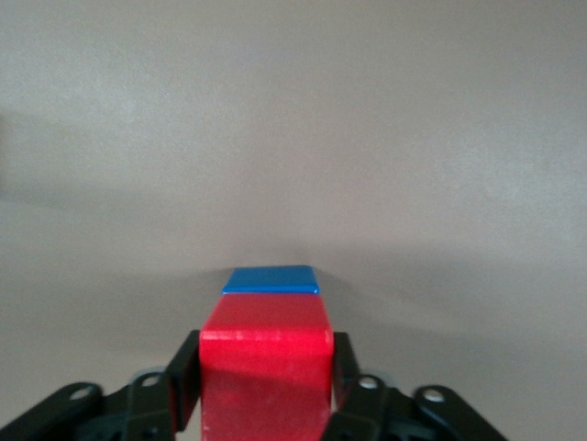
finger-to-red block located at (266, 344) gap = 3 cm
